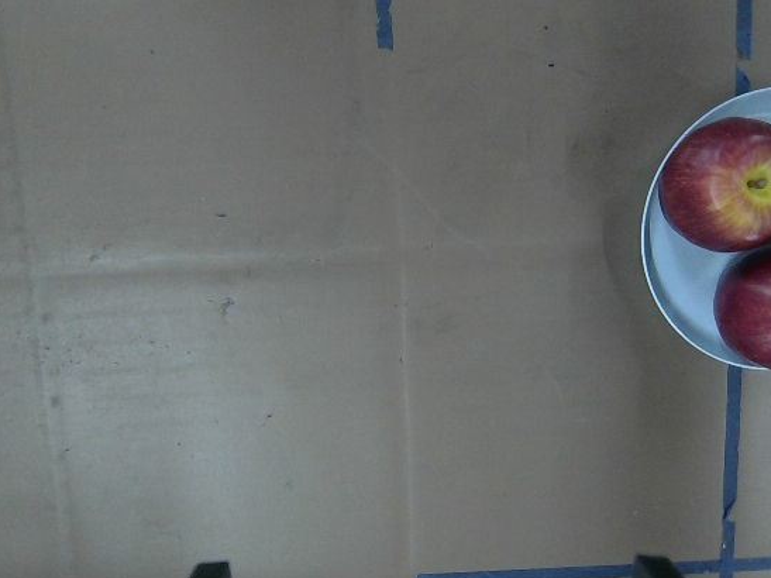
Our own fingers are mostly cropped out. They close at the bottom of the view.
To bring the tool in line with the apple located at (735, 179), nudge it right.
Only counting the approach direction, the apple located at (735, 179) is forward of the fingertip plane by 22.4 cm.
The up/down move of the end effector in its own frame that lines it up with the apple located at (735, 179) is 12.6 cm up.
